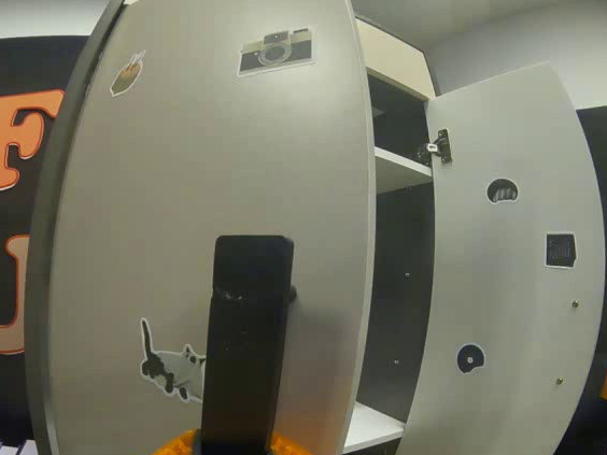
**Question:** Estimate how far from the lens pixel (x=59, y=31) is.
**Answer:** Roughly 7.1 in.

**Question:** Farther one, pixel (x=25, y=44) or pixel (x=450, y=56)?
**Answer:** Pixel (x=450, y=56).

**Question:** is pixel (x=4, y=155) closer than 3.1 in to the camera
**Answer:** Nope.

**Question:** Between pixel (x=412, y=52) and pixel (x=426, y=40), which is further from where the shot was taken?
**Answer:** Pixel (x=426, y=40).

